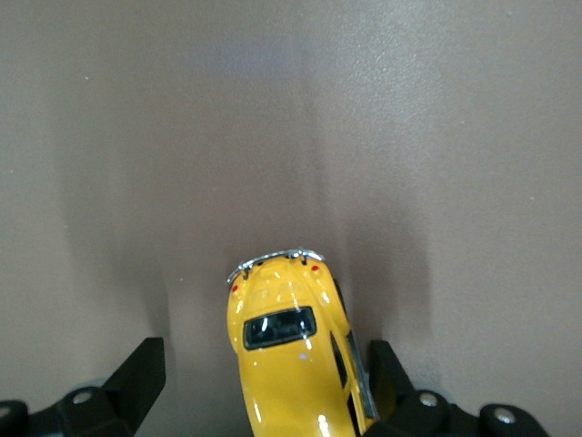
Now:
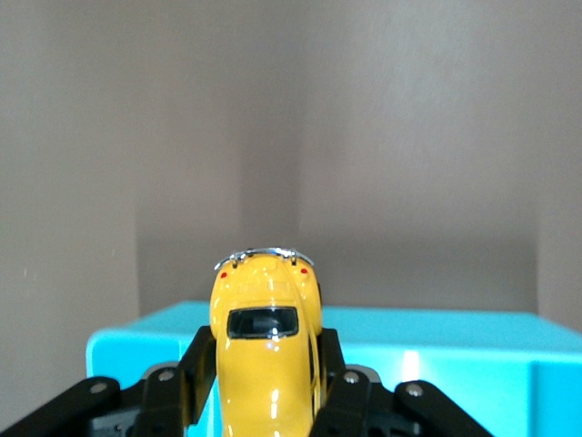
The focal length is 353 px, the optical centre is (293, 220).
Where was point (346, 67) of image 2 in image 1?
[308, 93]
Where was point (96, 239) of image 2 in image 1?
out of view
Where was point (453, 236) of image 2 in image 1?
[553, 404]
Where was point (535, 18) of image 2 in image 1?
out of view
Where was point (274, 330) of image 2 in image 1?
moved
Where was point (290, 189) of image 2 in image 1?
[228, 335]
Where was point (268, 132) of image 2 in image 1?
[174, 230]
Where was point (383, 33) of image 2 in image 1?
[375, 18]
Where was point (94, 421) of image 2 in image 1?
on the gripper
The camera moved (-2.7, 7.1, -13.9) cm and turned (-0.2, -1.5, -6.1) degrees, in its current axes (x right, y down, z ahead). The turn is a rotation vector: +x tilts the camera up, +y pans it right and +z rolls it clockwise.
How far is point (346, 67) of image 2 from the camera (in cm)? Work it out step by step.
Same point in image 1: (308, 93)
Lens distortion: small
Without the rotation = (308, 93) rotated by (0.2, 1.5, 6.1) degrees = (331, 94)
Shift in y = 94 − 67 = 27 px
Pixels from centre = 94 − 220 = -126 px
Depth = (focal length × move down − pixels from centre × move ahead) ÷ shift = (353 × 7.1 − (-126) × (-13.9)) ÷ 27 = (2506.3 − 1751.4) ÷ 27 = 754.9 ÷ 27 = 28.0 cm
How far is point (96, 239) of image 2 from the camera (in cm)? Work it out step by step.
Same point in image 1: out of view, so can't triangulate
Depth ≈ 32.0 cm
